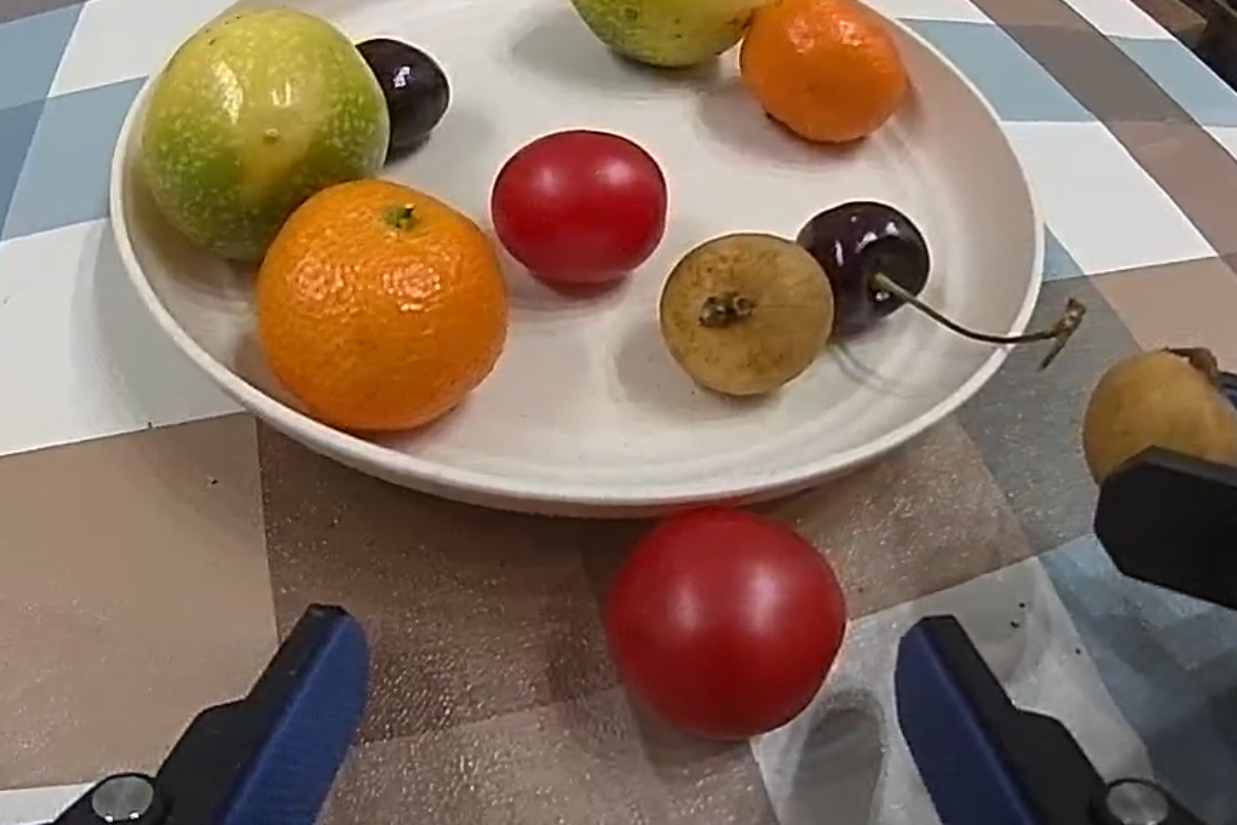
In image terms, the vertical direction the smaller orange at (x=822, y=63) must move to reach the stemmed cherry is down.
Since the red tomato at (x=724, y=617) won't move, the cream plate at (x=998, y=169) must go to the left in the image to meet it.
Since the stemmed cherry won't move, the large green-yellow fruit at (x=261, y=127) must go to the right in the image to meet it.
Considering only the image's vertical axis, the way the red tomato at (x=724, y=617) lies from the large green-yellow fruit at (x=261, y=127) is down.
